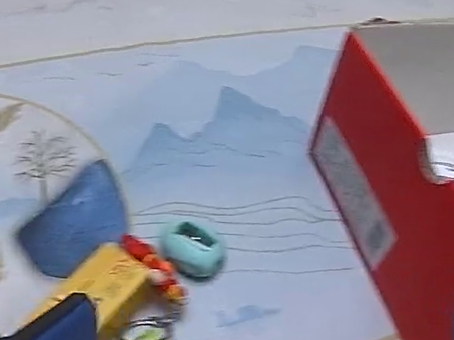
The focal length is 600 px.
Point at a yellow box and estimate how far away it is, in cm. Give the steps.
Position in the image: (109, 279)
Opposite edges: (67, 278), (119, 328)
Size in pixels = √((119 - 67)² + (328 - 278)²) = 72 px
Physical size ≈ 3.8 cm
Distance from the camera = focal length × physical size / size in pixels = 600 × 3.8 / 72 = 31.7 cm
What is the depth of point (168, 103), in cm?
44.3
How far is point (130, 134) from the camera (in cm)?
41.5
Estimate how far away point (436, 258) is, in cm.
30.1
